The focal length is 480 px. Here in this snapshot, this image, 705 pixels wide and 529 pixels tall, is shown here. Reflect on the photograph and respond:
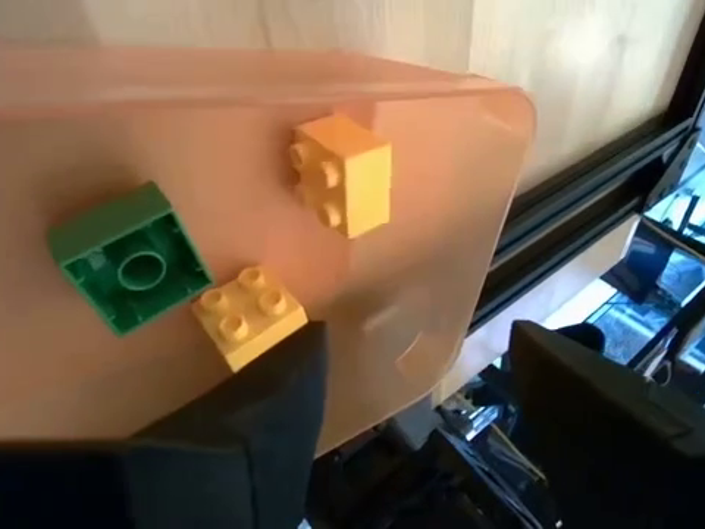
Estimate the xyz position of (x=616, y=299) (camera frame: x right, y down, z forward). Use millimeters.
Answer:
(1607, 210, 2795)

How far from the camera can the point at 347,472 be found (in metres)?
0.188

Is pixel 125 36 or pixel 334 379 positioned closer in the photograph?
pixel 125 36

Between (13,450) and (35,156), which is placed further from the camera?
(35,156)

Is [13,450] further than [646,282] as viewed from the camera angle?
No

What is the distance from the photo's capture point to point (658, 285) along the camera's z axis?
2.538 meters

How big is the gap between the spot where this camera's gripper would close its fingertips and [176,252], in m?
0.083

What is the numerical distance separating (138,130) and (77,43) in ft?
0.086

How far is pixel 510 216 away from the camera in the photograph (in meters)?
0.283

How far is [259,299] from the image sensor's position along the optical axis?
178mm

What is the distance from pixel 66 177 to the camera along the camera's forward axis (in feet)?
0.452

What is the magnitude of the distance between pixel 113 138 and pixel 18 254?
43mm

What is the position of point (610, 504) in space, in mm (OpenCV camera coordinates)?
(41, 38, 73)

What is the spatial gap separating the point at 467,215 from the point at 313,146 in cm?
6.2

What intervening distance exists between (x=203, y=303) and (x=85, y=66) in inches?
3.34

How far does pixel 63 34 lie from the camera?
121 millimetres

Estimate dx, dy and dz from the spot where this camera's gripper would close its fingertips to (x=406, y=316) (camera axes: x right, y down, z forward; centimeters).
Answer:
(0.8, 0.5, 11.1)

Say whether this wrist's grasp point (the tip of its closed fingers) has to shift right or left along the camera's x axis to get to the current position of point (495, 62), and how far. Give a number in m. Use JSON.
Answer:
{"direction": "right", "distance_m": 0.050}

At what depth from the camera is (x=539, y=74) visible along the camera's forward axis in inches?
9.57

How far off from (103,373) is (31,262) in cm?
5.3

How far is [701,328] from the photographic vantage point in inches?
70.19

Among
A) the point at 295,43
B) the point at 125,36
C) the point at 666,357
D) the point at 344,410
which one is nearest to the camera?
the point at 125,36

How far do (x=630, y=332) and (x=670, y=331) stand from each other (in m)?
1.203

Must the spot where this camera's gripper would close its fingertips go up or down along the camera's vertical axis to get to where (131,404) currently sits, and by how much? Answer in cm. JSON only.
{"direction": "down", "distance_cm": 3.7}

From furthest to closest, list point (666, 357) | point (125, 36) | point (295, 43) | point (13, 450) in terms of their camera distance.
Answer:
1. point (666, 357)
2. point (295, 43)
3. point (125, 36)
4. point (13, 450)

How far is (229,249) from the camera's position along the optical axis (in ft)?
0.601

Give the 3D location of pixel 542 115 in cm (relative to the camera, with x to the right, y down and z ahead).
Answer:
(10.8, -8.5, 26.4)
